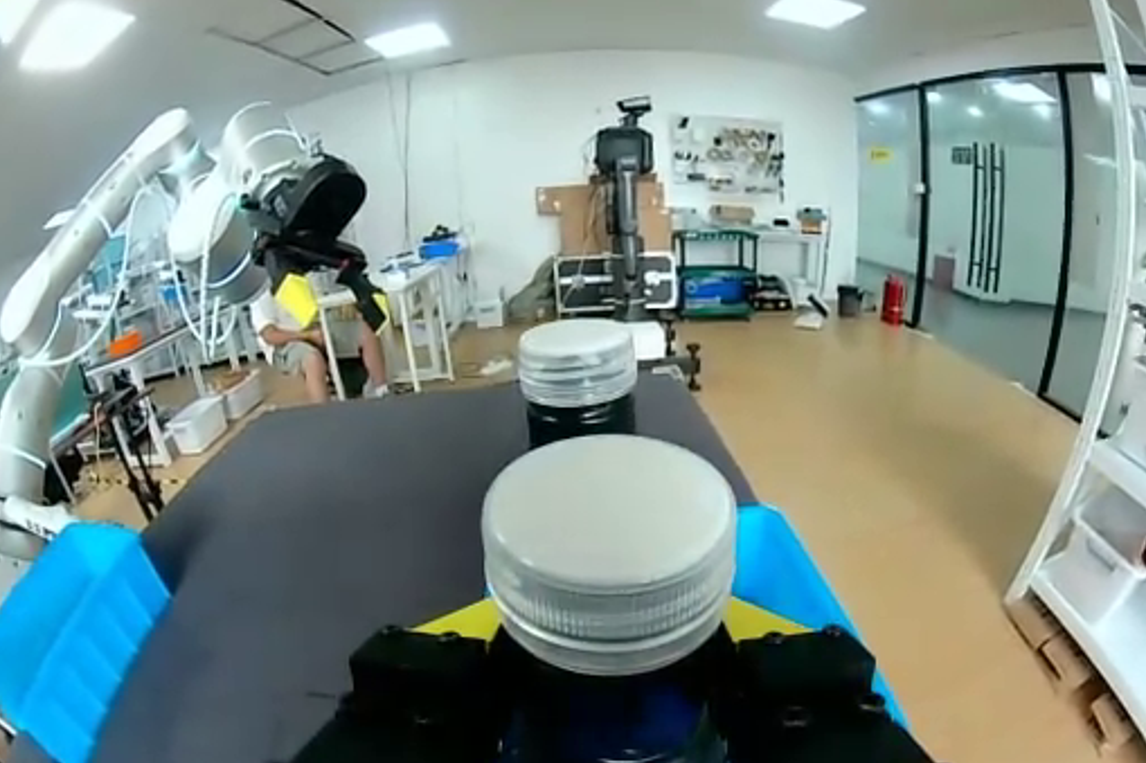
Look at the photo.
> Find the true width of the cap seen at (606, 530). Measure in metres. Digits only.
0.042
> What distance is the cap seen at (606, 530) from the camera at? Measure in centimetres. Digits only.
7.5
